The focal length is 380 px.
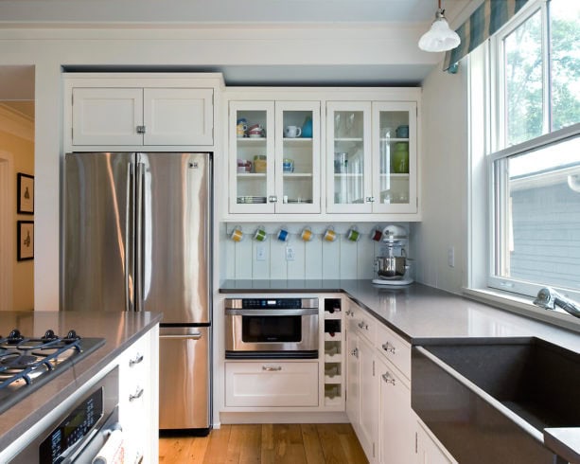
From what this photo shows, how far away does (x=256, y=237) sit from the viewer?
9.87 ft

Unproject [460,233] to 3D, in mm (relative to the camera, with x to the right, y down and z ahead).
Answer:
(988, 8, 2230)

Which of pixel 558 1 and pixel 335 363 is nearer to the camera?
pixel 558 1

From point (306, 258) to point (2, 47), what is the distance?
249 cm

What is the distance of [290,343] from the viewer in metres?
2.51

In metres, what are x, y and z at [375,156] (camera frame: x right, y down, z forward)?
(0.61, -0.54, 2.78)

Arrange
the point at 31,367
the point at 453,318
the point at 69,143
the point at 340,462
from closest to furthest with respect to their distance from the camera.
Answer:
the point at 31,367, the point at 453,318, the point at 340,462, the point at 69,143

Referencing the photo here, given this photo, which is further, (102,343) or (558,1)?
(558,1)

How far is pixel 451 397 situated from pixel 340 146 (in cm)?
210

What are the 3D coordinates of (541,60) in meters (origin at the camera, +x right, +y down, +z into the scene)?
(1.11, -0.76, 1.69)

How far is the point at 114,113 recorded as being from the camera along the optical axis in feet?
8.25

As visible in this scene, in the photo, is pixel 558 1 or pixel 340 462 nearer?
pixel 558 1

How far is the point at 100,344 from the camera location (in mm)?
1135

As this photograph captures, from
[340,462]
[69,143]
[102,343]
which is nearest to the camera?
[102,343]

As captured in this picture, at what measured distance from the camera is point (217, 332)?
8.20ft

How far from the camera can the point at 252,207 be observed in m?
2.74

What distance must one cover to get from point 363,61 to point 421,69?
414 millimetres

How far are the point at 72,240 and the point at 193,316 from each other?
0.88m

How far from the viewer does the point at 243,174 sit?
2.76m

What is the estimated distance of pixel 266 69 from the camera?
257cm

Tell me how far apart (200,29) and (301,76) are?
72 cm

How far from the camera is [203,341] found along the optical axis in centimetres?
240

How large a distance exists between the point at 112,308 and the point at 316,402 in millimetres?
1435
